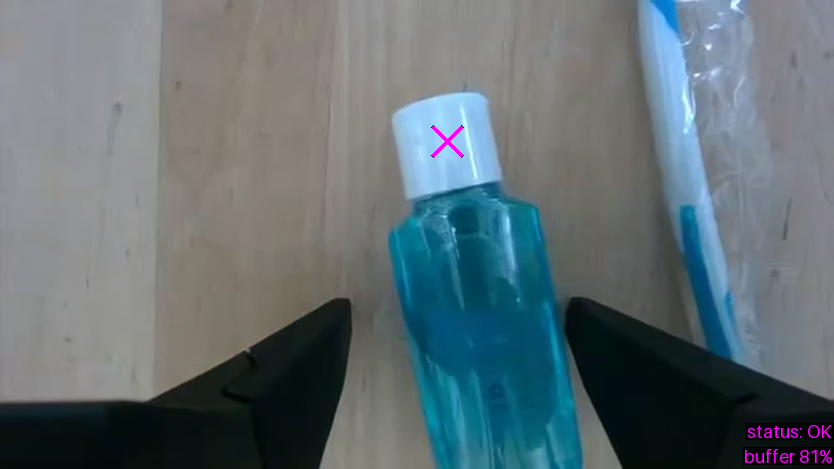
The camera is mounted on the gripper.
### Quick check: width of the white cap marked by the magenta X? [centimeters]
2.2 centimetres

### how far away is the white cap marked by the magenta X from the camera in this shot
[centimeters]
9.4 centimetres from the camera.

